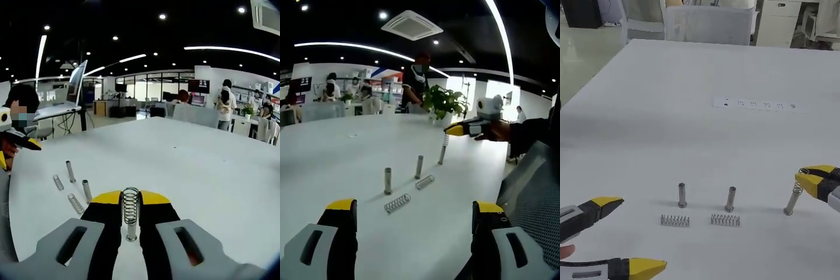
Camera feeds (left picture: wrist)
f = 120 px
Which is nearer to the camera, would you say: the point at (28, 185) or the pin @ (132, 231)? -> the pin @ (132, 231)
Which is closer to where the photo was taken from, the spring @ (132, 204) or the point at (58, 202)? -> the spring @ (132, 204)
how far away is the point at (185, 85) from the camera in this shot
Report lengths in millimeters. -> 5212 millimeters
Does the point at (49, 151) or the point at (195, 191) sit farther from the camera? -> the point at (49, 151)
distance from the pin @ (132, 231) to the spring @ (132, 204) (millimeters)? -> 67 millimeters
what is distance of the point at (64, 183) to the camera
Report lengths in millimeters. -> 255 millimeters
